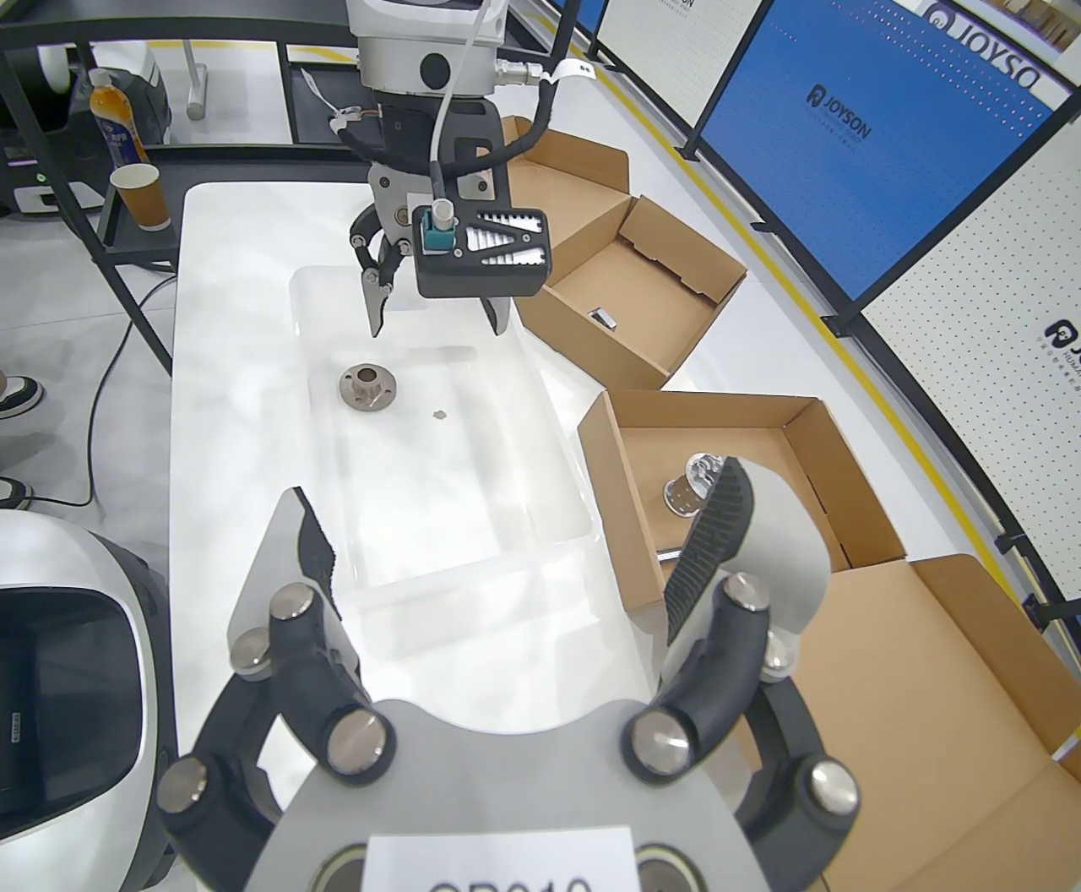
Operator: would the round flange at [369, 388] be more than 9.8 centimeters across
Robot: no
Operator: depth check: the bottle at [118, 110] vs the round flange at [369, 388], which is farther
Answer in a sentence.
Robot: Comparing the bottle at [118, 110] with the round flange at [369, 388], the object at greater depth is the bottle.
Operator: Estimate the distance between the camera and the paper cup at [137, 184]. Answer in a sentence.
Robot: The paper cup at [137, 184] has a depth from the camera of 64.5 centimeters.
